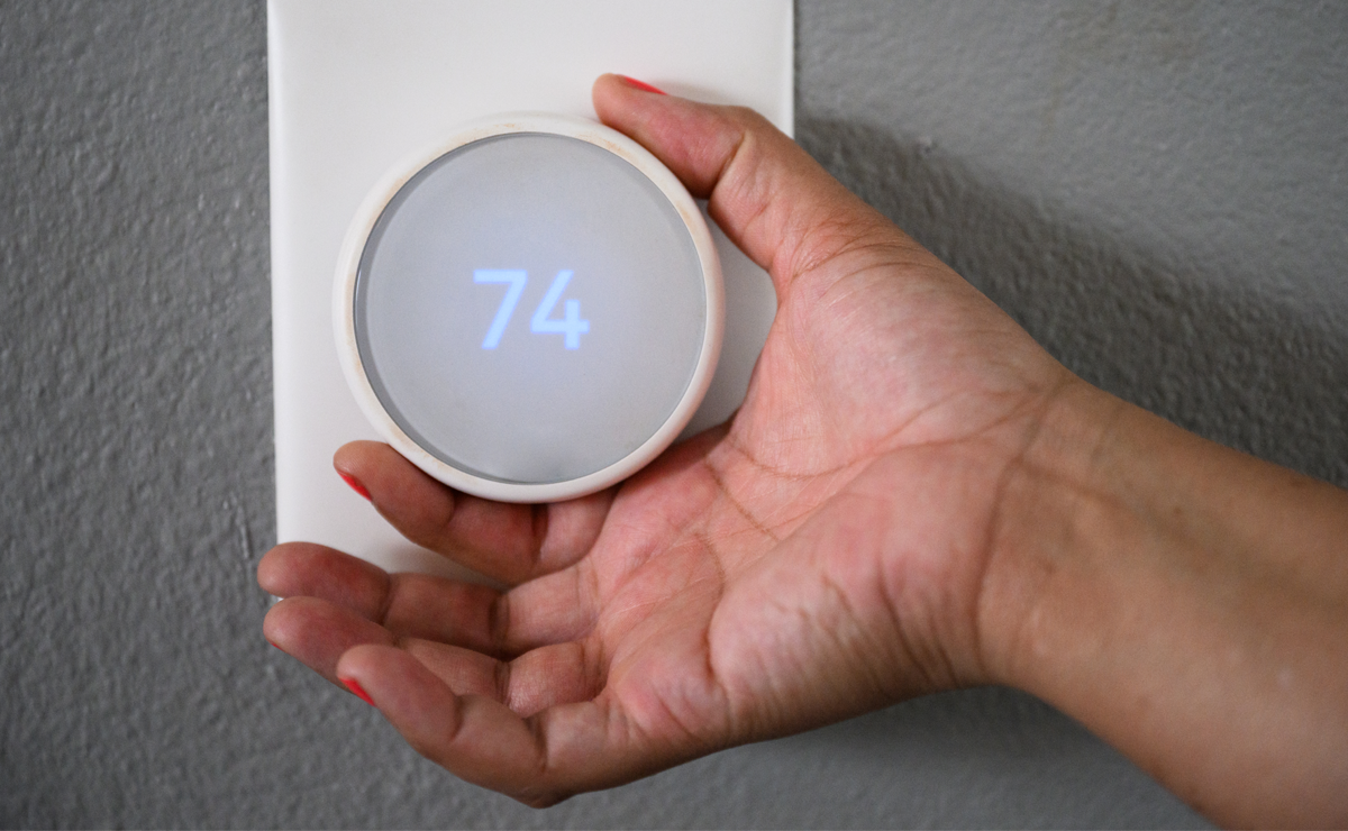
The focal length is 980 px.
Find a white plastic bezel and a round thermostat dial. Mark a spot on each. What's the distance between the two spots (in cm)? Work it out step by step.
White plastic bezel: at (349, 308), depth ≈ 20.2 cm
Round thermostat dial: at (528, 308), depth ≈ 20.4 cm
Gap across the image ≈ 3.7 cm
Depth gap = 20.4 - 20.2 = 0.2 cm
Distance = √(gap across the image² + depth gap²) = √(3.7² + 0.2²) = 3.7 cm
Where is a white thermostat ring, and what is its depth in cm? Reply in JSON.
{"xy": [546, 312], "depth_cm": 20.4}
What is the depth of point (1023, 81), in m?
0.23
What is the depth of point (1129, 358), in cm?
23.1
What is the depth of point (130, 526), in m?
0.22
